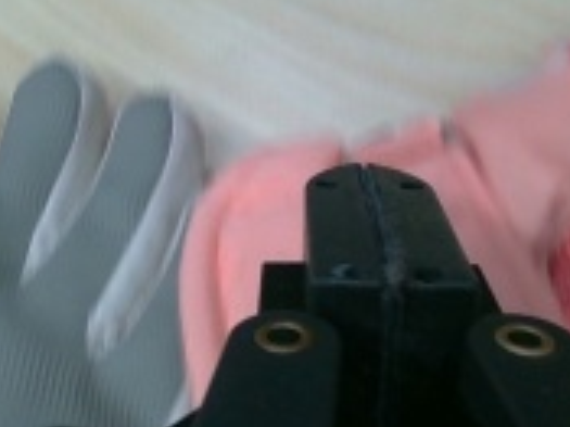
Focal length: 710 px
Q: From this vantage point, how far off is the surface at (558, 125)?
A: ~14.4 centimetres
Q: how much farther is the surface at (164, 4) compared to the surface at (275, 376)
A: ~16.5 centimetres
Q: Depth to the surface at (363, 369), please.
A: ~8.1 centimetres
Q: Which is the more distant of the surface at (535, 373) and the surface at (40, 92)?
A: the surface at (40, 92)
Q: How far do you reckon the surface at (535, 373) is from the surface at (275, 376)?
A: ~2.4 centimetres
